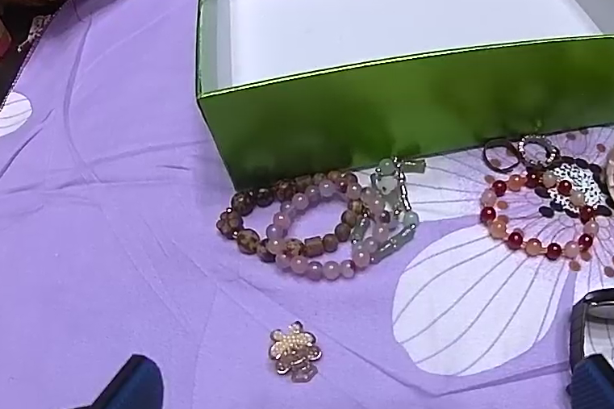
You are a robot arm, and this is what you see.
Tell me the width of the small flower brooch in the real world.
Close to 0.022 metres.

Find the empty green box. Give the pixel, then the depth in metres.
(x=446, y=109), 0.236 metres

